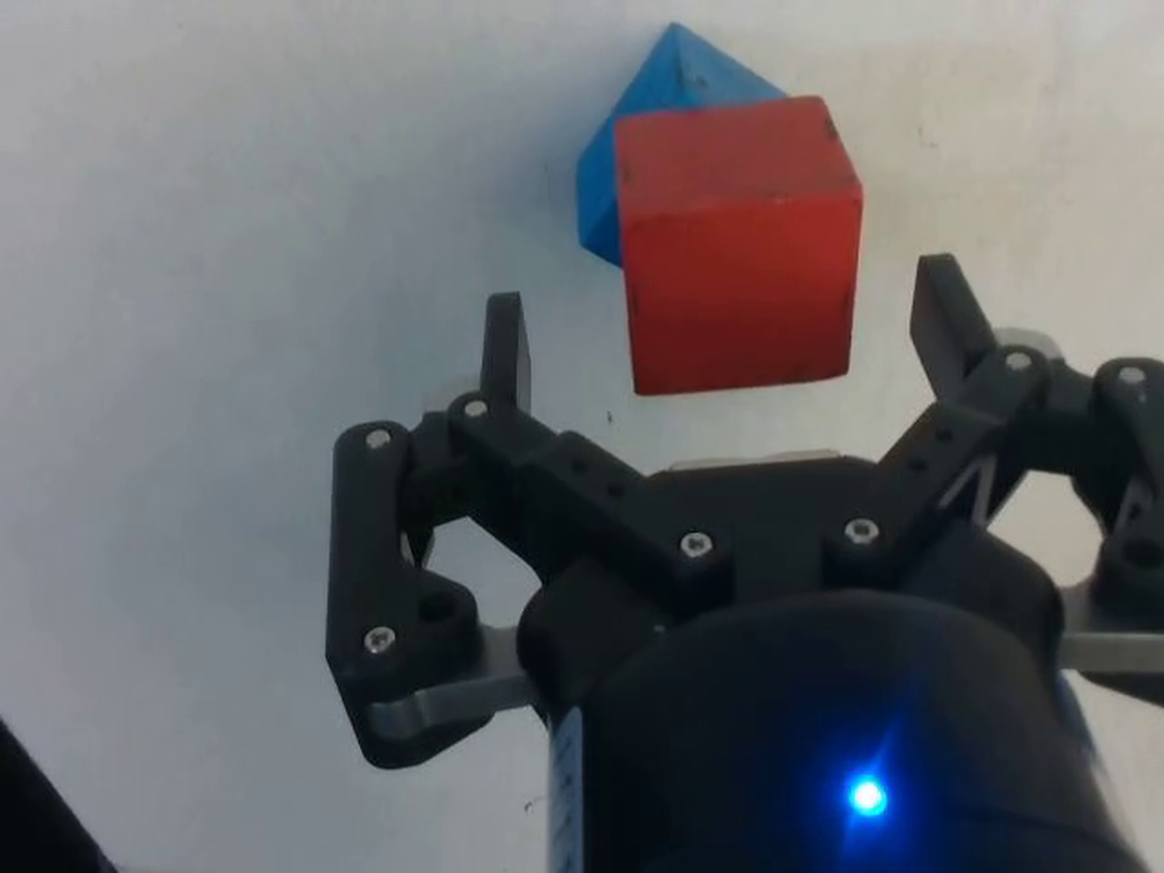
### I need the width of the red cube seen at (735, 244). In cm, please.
4.8 cm

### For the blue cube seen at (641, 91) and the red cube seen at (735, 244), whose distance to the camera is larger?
the blue cube

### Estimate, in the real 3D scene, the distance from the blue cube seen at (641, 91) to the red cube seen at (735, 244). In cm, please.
9.0 cm

